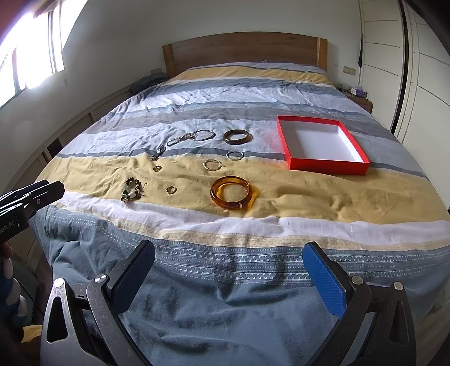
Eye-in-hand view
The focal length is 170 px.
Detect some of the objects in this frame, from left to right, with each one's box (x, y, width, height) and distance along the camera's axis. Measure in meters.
beaded bracelet: [121, 177, 22, 25]; 0.330 m
gold ring: [166, 186, 11, 9]; 0.330 m
amber bangle: [210, 176, 43, 33]; 0.327 m
dark brown bangle: [223, 129, 29, 16]; 0.451 m
red box: [277, 115, 93, 60]; 0.403 m

